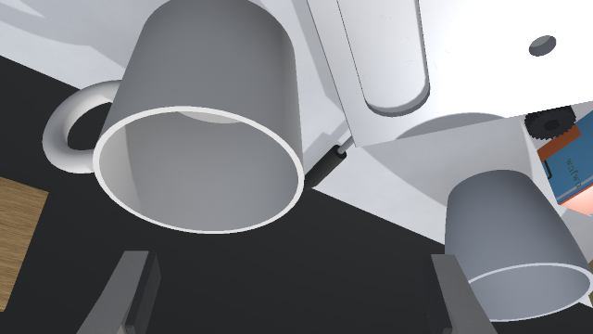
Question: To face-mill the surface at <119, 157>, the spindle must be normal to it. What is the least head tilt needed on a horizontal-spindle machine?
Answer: 2 deg.

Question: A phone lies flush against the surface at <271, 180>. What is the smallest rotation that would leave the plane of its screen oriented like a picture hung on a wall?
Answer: 3 deg.

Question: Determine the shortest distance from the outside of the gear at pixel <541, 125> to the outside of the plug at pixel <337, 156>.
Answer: 9.4 centimeters.

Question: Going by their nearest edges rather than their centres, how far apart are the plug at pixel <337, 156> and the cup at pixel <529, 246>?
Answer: 8.2 centimeters.

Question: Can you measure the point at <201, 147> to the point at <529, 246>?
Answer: 18.6 centimeters.

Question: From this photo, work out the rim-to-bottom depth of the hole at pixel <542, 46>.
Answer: 0.7 centimeters.

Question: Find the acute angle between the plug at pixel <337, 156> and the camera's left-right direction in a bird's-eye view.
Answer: 59 deg.

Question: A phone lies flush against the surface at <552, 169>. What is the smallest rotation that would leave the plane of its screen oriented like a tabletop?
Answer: 90 deg.

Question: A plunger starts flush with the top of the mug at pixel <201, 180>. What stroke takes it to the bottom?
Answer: 6.7 centimeters.

